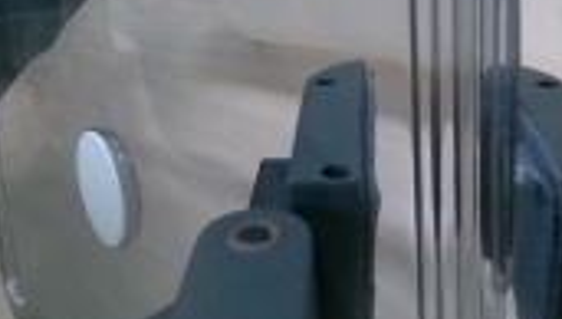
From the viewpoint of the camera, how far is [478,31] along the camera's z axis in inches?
3.50

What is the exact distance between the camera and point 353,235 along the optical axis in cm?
7.8

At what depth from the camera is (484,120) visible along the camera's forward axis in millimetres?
90

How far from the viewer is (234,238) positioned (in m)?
0.073

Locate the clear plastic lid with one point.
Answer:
[215, 60]

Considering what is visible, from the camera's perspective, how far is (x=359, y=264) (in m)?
0.079

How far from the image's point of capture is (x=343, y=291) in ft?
0.263

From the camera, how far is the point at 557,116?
86mm

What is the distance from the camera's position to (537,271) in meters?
0.082
